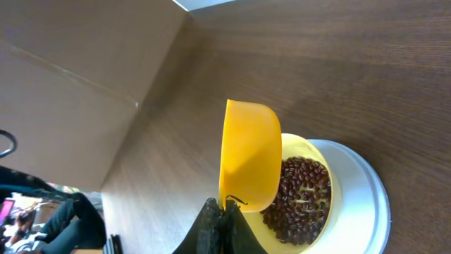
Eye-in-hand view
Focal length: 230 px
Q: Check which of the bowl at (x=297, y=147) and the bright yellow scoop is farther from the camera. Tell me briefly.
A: The bowl sits farther back.
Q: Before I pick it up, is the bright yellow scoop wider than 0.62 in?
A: yes
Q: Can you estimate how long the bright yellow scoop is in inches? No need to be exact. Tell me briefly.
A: Around 2 in long.
